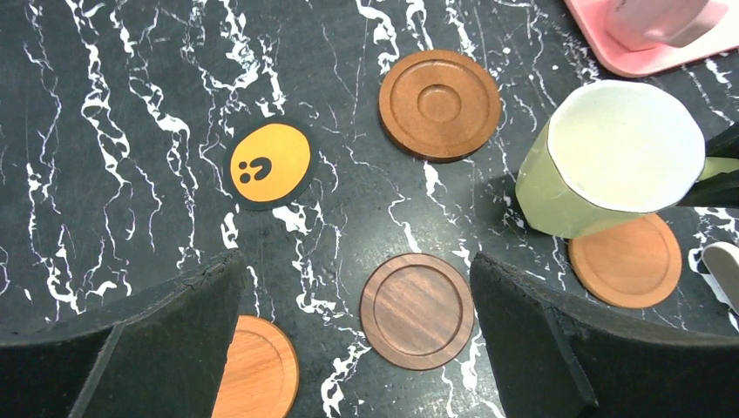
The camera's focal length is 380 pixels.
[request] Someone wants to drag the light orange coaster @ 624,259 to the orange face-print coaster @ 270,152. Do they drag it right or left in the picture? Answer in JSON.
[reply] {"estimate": "left"}
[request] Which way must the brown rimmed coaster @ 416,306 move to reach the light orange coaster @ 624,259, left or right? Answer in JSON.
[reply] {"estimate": "right"}
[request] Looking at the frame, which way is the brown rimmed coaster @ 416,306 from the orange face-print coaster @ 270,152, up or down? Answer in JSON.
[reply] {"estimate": "down"}
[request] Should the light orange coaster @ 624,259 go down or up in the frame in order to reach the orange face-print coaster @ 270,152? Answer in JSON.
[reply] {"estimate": "up"}
